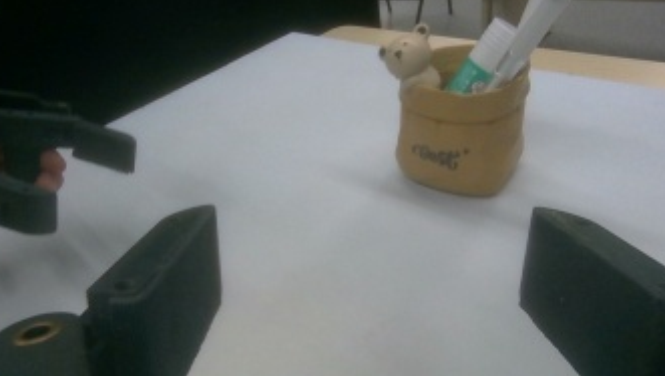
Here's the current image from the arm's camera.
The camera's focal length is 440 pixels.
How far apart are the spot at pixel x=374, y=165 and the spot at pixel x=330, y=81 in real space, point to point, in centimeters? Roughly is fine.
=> 18 cm
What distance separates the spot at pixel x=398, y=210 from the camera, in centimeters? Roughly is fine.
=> 30 cm
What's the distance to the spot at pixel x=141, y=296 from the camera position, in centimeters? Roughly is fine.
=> 6 cm
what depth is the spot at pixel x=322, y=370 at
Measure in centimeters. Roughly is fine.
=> 21 cm
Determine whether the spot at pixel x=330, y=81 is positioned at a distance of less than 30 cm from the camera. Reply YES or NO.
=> NO
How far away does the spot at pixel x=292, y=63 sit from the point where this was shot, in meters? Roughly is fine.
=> 0.55 m
